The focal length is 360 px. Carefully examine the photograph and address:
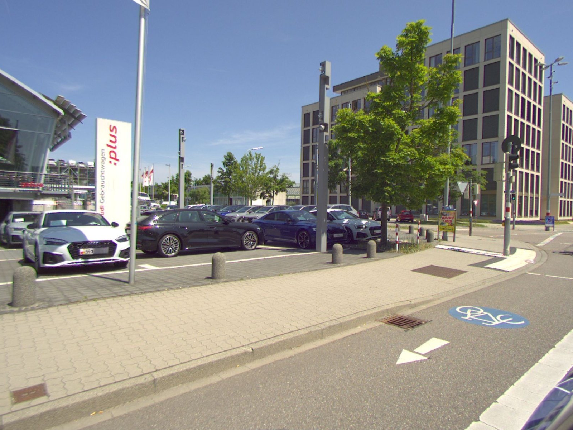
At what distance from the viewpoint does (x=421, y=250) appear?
442 inches

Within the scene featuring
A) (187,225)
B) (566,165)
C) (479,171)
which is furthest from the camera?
(566,165)

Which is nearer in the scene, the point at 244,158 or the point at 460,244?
the point at 460,244

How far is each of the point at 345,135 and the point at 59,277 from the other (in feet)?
31.5

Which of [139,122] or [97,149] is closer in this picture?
[139,122]

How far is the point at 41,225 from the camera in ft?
26.5

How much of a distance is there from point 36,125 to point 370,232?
21843 millimetres

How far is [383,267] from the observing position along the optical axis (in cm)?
822

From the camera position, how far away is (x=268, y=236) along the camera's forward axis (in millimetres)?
14429

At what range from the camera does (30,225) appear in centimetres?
807

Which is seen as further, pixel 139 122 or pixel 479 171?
pixel 479 171

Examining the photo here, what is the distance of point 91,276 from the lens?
687 cm

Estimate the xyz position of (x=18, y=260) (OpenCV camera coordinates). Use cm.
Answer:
(-769, 126, 1006)

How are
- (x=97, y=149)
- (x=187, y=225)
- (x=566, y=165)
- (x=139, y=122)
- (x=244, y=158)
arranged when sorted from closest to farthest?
(x=139, y=122), (x=187, y=225), (x=97, y=149), (x=244, y=158), (x=566, y=165)

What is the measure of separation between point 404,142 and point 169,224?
27.5ft

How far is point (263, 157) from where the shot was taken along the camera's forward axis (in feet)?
120

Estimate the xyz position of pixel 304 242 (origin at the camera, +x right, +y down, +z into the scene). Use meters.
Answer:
(0.65, 0.94, 12.88)

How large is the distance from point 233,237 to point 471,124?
50544mm

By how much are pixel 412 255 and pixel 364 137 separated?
12.1 feet

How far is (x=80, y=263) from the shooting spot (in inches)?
288

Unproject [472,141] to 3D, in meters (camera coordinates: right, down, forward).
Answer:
(26.62, -10.23, 51.40)

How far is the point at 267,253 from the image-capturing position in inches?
434

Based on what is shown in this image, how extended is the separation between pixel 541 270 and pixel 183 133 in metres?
17.2
